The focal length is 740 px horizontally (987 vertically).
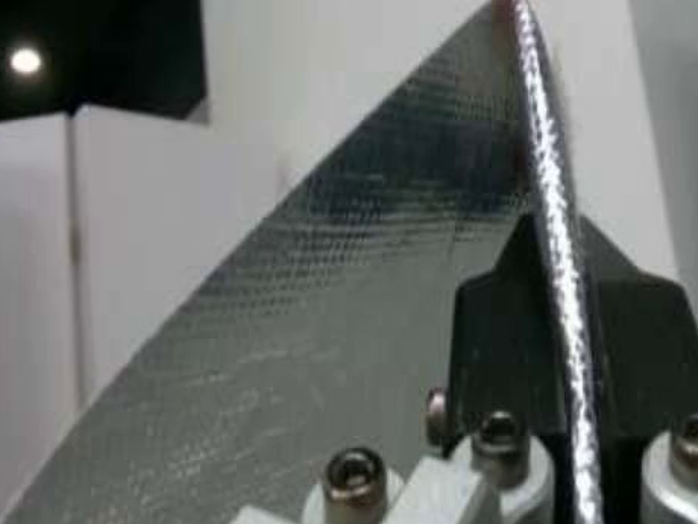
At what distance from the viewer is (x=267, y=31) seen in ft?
5.767

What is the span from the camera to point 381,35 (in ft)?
4.642

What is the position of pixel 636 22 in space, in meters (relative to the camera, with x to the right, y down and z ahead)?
(0.403, -0.254, 0.983)

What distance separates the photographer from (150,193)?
1.527 m

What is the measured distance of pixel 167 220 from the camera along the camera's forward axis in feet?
5.027

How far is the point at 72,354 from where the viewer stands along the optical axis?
141.8 cm

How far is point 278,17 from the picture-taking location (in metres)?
1.713

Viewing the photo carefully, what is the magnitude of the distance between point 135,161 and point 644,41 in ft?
3.230

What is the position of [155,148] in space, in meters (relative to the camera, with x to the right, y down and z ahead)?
(-0.373, -0.169, 1.552)

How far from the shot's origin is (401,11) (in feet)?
4.497

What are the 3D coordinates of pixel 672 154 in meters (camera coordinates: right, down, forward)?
(0.452, -0.112, 0.973)

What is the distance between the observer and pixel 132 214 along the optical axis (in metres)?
1.502

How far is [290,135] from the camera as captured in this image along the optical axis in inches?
65.70
